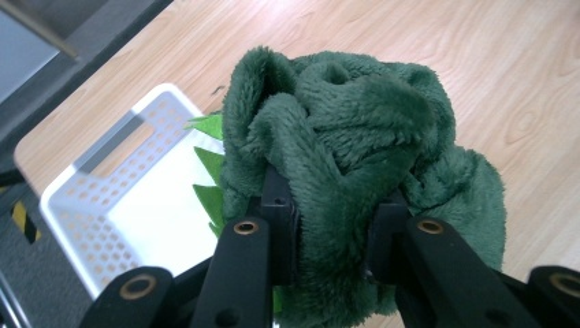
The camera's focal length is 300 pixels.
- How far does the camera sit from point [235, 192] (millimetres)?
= 98
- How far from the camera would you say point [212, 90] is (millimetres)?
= 380
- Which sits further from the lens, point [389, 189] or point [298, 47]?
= point [298, 47]
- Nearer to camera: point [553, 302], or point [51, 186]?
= point [553, 302]
